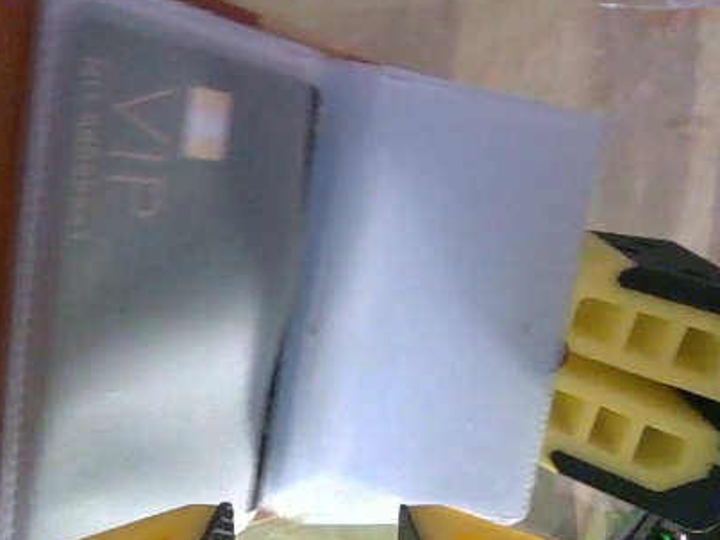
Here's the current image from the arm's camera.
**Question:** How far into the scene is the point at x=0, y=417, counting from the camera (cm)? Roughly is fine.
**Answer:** About 10 cm.

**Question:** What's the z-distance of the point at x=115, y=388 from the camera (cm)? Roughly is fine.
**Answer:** 11 cm, roughly.

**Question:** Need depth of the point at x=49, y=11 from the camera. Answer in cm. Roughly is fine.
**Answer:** Its depth is about 9 cm.

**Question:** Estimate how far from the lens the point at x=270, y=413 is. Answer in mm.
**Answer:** The camera is 146 mm from the point at x=270, y=413.

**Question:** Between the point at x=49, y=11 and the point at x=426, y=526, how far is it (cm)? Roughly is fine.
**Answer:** Around 8 cm, point to point.

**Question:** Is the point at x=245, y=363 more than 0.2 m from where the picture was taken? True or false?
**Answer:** False

